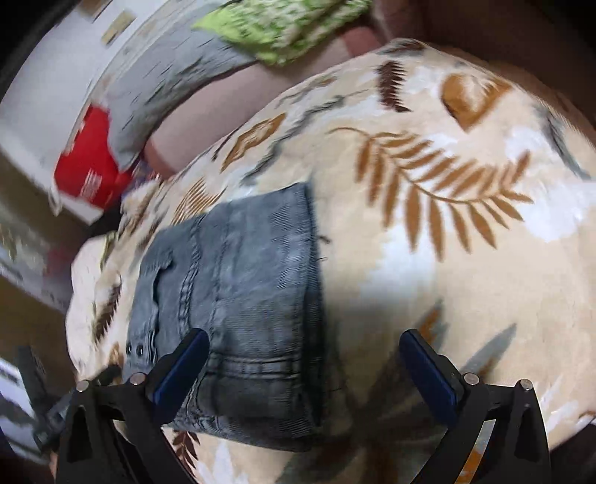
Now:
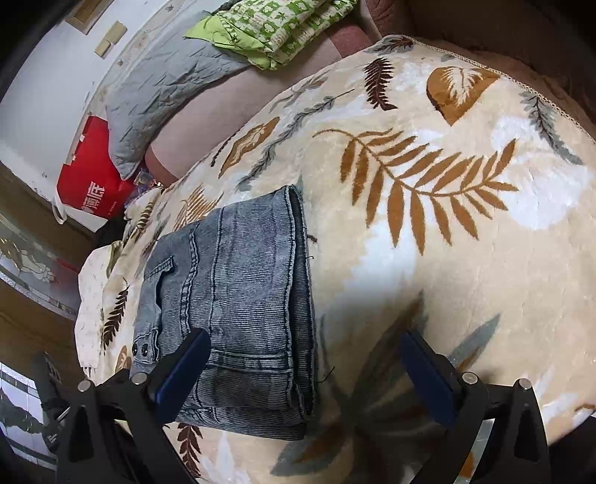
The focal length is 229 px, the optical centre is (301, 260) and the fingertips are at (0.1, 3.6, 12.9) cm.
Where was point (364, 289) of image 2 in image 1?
[381, 294]
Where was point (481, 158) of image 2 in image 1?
[496, 167]
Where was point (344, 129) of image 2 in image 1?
[359, 128]
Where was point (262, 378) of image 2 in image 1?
[267, 384]
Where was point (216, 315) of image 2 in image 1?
[218, 315]
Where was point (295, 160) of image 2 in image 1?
[305, 157]
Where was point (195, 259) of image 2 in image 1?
[197, 256]
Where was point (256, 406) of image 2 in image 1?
[260, 415]
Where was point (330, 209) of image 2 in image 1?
[344, 210]
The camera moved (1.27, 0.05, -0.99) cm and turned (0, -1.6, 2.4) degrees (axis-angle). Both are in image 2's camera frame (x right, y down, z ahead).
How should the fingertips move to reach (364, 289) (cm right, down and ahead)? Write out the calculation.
Match in image 1: (381, 294)
Lens distortion: too large to triangulate
Estimated depth ≈ 14.0 cm
Right of the camera ≈ 4.0 cm
Down from the camera ≈ 1.8 cm
Offset = (right, down, depth) - fingertips = (4.0, 1.8, 14.0) - (0.1, 3.6, 12.9) = (3.9, -1.8, 1.1) cm
Is that point where the fingertips would close? no
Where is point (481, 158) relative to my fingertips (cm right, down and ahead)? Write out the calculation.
Match in image 1: (496, 167)
Lens distortion: too large to triangulate
Estimated depth ≈ 12.6 cm
Right of the camera ≈ 14.4 cm
Down from the camera ≈ -8.1 cm
Offset = (right, down, depth) - fingertips = (14.4, -8.1, 12.6) - (0.1, 3.6, 12.9) = (14.3, -11.7, -0.3) cm
Is that point where the fingertips would close? no
